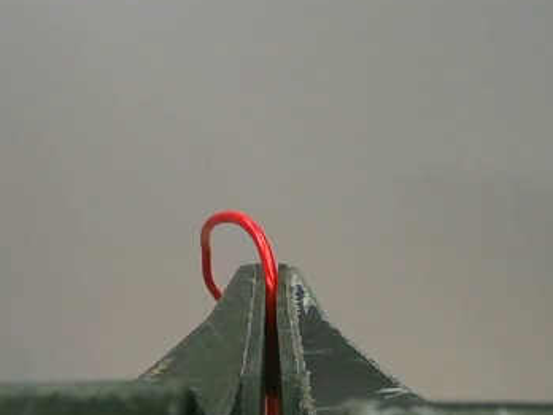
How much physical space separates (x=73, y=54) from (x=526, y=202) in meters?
0.47

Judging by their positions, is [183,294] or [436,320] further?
[183,294]

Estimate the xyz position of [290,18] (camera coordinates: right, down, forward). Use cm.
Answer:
(1.2, -17.2, 56.9)

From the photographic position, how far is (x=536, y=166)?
0.57 m

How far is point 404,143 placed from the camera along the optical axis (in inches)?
23.25

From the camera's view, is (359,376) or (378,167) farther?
(378,167)

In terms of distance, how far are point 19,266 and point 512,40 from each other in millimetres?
626

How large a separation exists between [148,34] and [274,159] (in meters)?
0.17

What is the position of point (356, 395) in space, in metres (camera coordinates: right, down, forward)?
(0.010, 0.023, 0.076)

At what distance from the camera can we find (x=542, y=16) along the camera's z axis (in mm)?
513

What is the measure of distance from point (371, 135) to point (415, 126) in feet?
0.14

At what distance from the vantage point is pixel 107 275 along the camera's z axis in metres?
0.76

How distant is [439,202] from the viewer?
1.989 feet

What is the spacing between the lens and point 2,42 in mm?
660

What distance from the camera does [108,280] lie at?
0.76 m

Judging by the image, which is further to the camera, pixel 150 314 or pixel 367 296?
pixel 150 314

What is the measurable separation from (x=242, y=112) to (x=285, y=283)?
0.51 m

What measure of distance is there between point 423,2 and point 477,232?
225mm

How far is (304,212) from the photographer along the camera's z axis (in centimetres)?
65.0

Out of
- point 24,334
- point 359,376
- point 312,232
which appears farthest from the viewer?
point 24,334

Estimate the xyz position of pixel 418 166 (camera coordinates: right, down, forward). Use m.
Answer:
(0.136, -0.039, 0.596)

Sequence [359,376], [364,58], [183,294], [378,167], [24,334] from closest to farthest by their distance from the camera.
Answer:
[359,376]
[364,58]
[378,167]
[183,294]
[24,334]

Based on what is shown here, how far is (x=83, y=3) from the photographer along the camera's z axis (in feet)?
2.02
